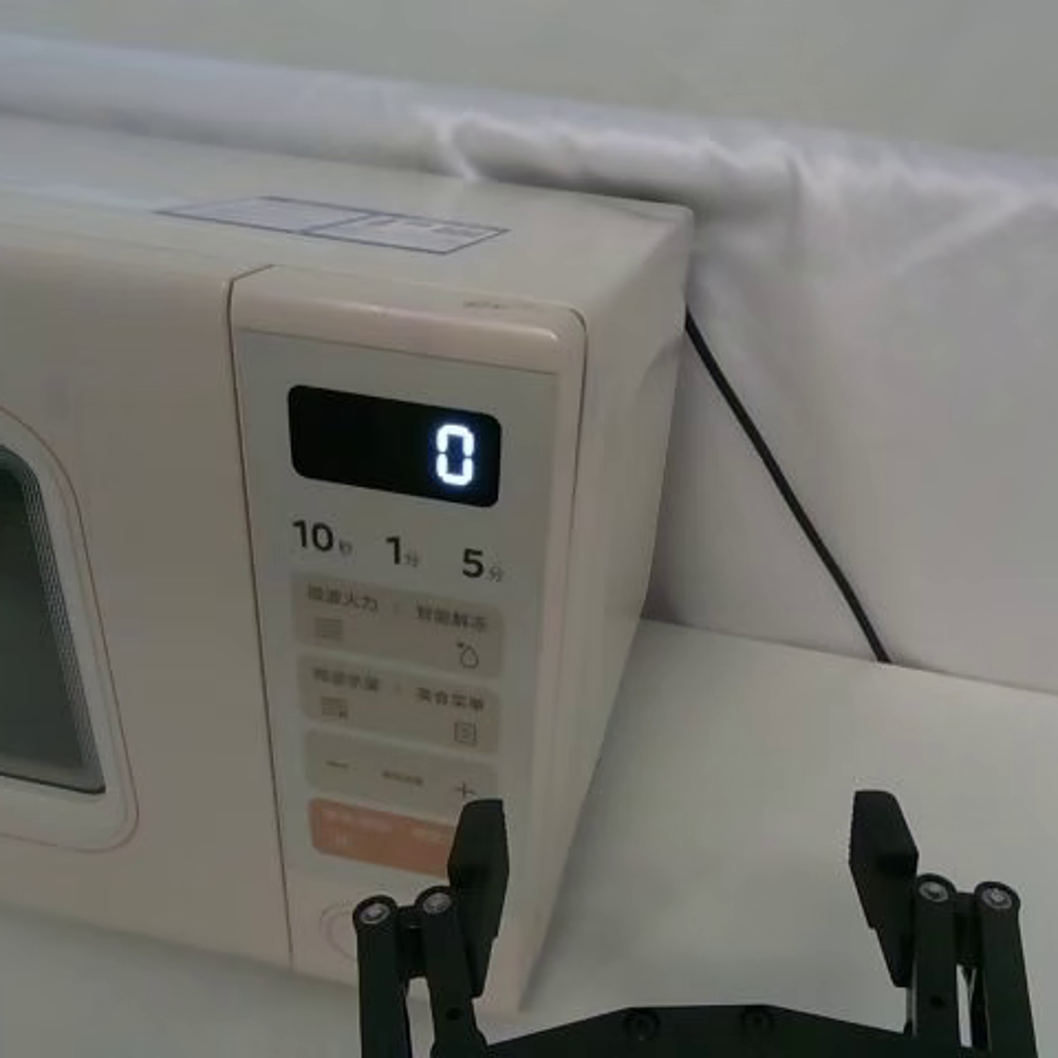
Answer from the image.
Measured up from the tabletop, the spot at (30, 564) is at 16.6 centimetres.
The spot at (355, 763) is 12.2 centimetres above the tabletop.
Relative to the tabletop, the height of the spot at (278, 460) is 21.5 centimetres.
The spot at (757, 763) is 0.0 centimetres above the tabletop.
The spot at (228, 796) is 9.7 centimetres above the tabletop.
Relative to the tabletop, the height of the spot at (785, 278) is 22.7 centimetres.
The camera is 30.6 centimetres above the tabletop.
